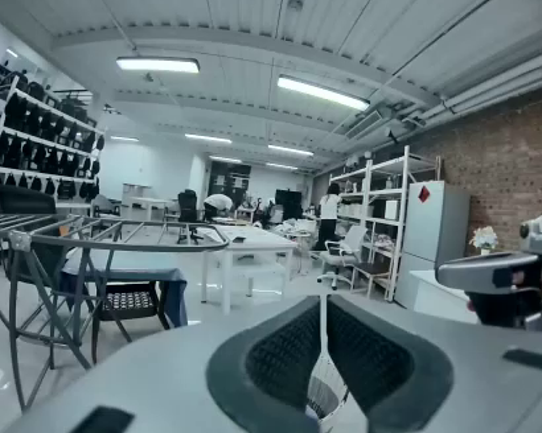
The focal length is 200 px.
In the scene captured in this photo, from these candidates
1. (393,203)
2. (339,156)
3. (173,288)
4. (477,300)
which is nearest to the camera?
(477,300)

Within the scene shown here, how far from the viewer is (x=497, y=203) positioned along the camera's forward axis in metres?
1.224

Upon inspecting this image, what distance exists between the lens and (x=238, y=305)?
2066 mm

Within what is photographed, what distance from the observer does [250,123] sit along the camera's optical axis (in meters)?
4.593

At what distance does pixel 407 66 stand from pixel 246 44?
1885 millimetres

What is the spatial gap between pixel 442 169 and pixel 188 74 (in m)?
4.234

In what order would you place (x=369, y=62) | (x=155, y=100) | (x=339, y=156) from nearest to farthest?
(x=369, y=62), (x=155, y=100), (x=339, y=156)

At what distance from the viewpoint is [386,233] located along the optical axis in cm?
310.0

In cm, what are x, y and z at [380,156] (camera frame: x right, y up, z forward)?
(230.1, 128.9, 368.2)

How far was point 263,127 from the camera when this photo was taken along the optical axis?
4706 millimetres

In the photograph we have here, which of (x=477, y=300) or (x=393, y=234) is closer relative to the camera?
(x=477, y=300)

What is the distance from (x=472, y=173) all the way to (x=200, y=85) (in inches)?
174.88

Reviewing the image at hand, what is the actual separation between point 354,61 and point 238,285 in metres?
3.175

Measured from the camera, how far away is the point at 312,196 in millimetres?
6070

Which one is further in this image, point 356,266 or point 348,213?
point 348,213

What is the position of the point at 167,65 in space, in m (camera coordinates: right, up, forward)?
(-1.389, 1.796, 2.033)

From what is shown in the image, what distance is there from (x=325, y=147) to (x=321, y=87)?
325.3 cm

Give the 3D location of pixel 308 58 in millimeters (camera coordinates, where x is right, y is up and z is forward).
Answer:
(340, 1780, 1816)

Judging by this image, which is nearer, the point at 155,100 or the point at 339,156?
the point at 155,100

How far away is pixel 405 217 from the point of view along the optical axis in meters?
2.156

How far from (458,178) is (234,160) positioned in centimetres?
528.4

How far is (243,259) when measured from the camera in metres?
1.763

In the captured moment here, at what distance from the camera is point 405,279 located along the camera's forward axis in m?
1.972
